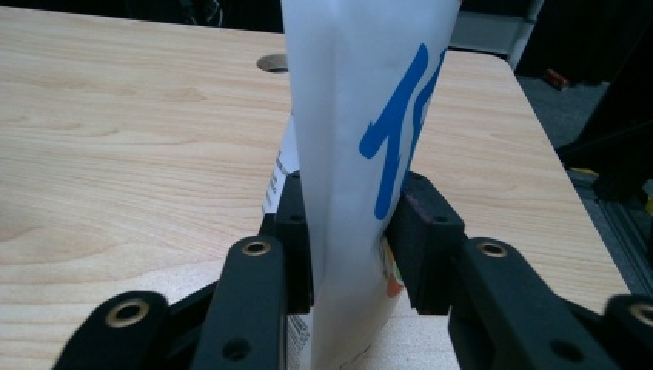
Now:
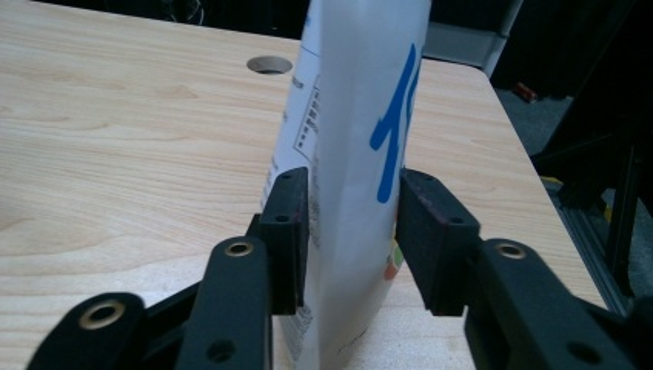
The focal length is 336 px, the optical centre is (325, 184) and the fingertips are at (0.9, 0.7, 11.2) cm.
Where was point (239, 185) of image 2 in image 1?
[244, 189]
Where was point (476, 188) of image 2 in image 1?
[496, 187]
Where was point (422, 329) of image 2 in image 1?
[432, 341]
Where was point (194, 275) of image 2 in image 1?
[197, 283]
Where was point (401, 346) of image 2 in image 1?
[409, 360]
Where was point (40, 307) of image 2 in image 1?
[45, 316]
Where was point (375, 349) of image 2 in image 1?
[381, 363]
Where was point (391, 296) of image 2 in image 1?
[400, 306]
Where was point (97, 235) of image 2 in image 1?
[103, 242]
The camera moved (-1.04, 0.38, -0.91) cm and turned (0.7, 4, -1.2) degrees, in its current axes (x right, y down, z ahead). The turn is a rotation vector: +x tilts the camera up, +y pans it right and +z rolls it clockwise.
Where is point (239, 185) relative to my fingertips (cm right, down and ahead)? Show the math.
Match in image 1: (244, 189)
Lens distortion: small
Corrected for the turn = (244, 189) rotated by (-0.7, -4, 1.2) degrees = (219, 191)
Parallax in x = 219 − 239 = -20 px
Pixels from centre = 219 − 325 = -106 px
Depth = (focal length × move right − pixels from centre × move ahead) / parallax = (336 × (-1.04) − (-106) × (-0.91)) / (-20) = (-349.44 − 96.46) / (-20) = -445.9 / (-20) = 22.3 cm
Right of the camera = (x − centre x) × depth / focal length = (239 − 325) × 22.3 / 336 = -5.7 cm
Down from the camera = (y − centre y) × depth / focal length = (185 − 184) × 22.3 / 336 = 0.1 cm
From the fingertips = (right, down, depth) − fingertips = (-5.7, 0.1, 22.3) − (0.9, 0.7, 11.2) = (-6.6, -0.6, 11.1) cm
If I closed now, would that point be between the fingertips? no
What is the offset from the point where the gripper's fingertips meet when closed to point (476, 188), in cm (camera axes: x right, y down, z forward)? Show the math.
Match in image 1: (496, 187)
Lens distortion: small, but the shift is too small to rely on once the turn is undone
Estimated depth ≈ 24.4 cm
Right of the camera = (x − centre x) × depth / focal length = (476 − 325) × 24.4 / 336 = 11.0 cm
Down from the camera = (y − centre y) × depth / focal length = (188 − 184) × 24.4 / 336 = 0.3 cm
From the fingertips = (right, down, depth) − fingertips = (11.0, 0.3, 24.4) − (0.9, 0.7, 11.2) = (10.1, -0.4, 13.2) cm
If I closed now, would that point be between the fingertips? no
